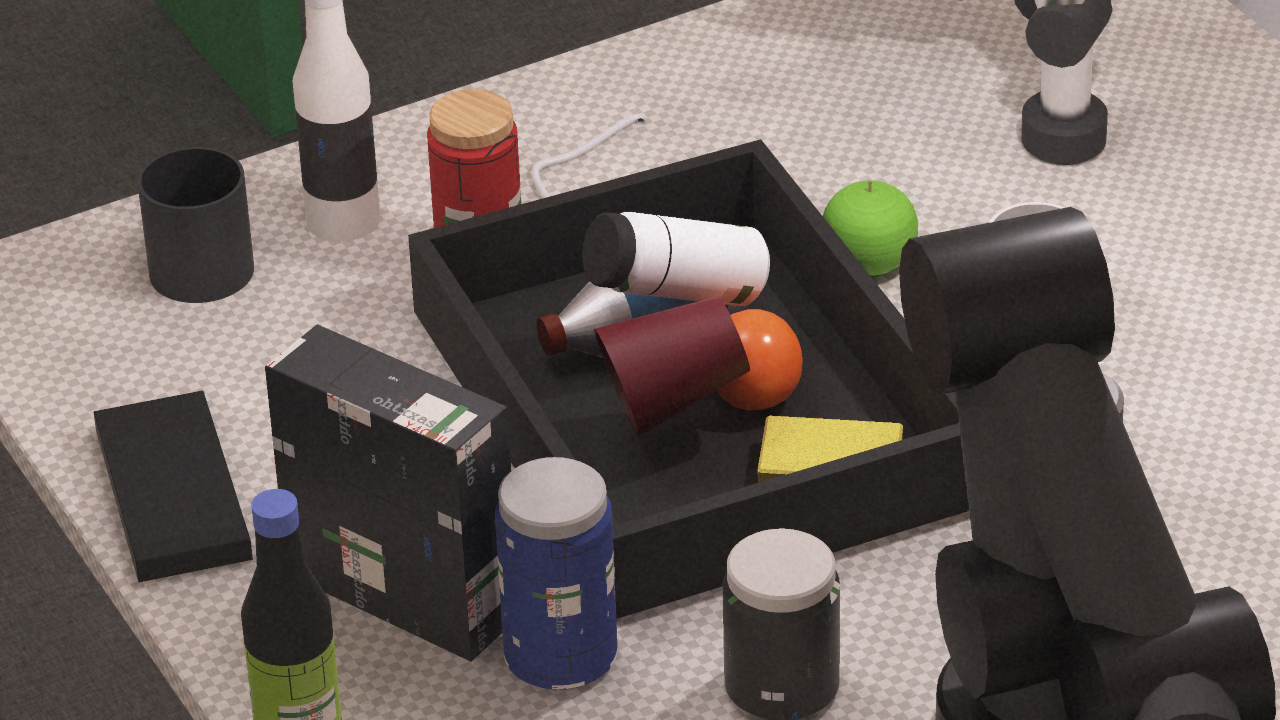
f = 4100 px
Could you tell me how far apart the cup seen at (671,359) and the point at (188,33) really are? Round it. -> 2.0 m
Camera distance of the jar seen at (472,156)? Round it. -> 3.2 m
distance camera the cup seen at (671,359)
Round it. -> 3.0 m
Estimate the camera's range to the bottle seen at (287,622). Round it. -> 2.7 m
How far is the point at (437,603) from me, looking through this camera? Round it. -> 2.9 m
